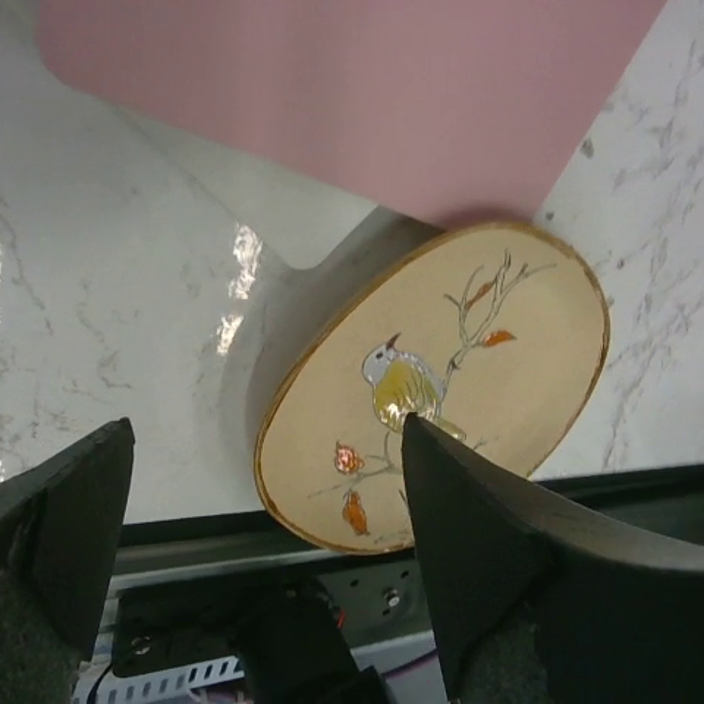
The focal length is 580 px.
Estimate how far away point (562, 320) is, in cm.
29.8
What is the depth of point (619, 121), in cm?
26.5
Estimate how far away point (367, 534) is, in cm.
33.5
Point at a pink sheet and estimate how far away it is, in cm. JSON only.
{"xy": [446, 110], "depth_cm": 21.8}
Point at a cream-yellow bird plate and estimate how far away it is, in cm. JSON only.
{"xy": [478, 338], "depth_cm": 29.3}
